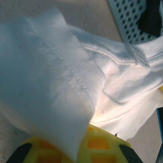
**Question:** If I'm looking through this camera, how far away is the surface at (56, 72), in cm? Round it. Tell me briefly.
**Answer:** The camera is separated from the surface at (56, 72) by 6 centimeters.

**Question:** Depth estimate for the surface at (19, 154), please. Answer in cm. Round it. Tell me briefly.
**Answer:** Relative to the camera, the surface at (19, 154) sits at a depth of 5 centimeters.

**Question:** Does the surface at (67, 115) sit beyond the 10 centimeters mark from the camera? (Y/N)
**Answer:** N.

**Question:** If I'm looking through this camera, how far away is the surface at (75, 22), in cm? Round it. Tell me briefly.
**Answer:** From where the picture was taken, the surface at (75, 22) is about 25 centimeters away.

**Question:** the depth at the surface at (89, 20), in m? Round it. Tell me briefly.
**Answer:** The range from the camera to the surface at (89, 20) is 0.28 meters.

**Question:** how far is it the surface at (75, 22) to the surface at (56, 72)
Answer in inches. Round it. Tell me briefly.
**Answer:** The 3D distance between the surface at (75, 22) and the surface at (56, 72) comes to 8 inches.

